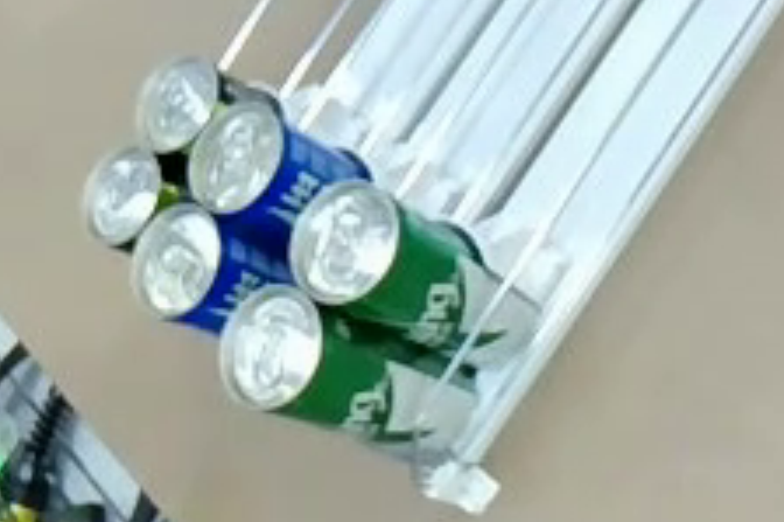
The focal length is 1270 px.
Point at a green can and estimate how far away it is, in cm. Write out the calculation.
Pixel: (404, 275)
Edges: (387, 331), (442, 225)
Span in pixels = √((442 - 387)² + (331 - 225)²) = 119 px
True span ≈ 4.9 cm
Depth = focal length × true span / span in pixels = 1270 × 4.9 / 119 = 52.3 cm
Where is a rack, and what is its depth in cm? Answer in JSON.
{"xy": [537, 47], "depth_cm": 66.0}
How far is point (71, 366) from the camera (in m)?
0.762
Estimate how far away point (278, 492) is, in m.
0.660
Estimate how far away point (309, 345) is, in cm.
50.0
